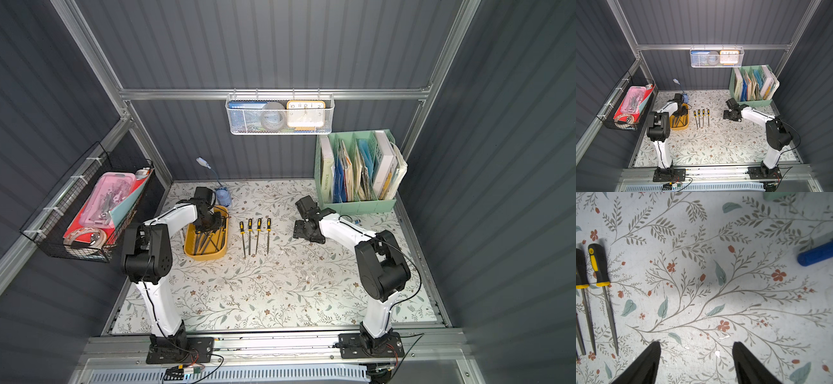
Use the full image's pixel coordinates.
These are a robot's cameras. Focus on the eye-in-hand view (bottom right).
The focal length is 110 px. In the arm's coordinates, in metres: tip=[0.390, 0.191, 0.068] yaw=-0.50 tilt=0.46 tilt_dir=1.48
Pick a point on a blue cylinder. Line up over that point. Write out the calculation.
Blue cylinder: pixel (823, 252)
Going straight down, the gripper lands at: (706, 321)
Error right in the picture ≈ 0.124 m
Error up in the picture ≈ 0.084 m
Picture right, in the arm's axes = (cos(yaw), sin(yaw)) = (cos(-0.50), sin(-0.50)) = (0.878, -0.479)
Picture up, in the arm's axes = (-sin(yaw), cos(yaw)) = (0.479, 0.878)
Move = error right × picture right + error up × picture up = 0.124 × (0.878, -0.479) + 0.084 × (0.479, 0.878) = (0.149, 0.014) m
Goal = tip + move = (0.390, 0.191) + (0.149, 0.014) = (0.539, 0.205) m
Length of the move = √(0.149² + 0.014²) = 0.150 m
Lined up before the move (within 0.02 m)? 0.150 ≥ 0.02, so no
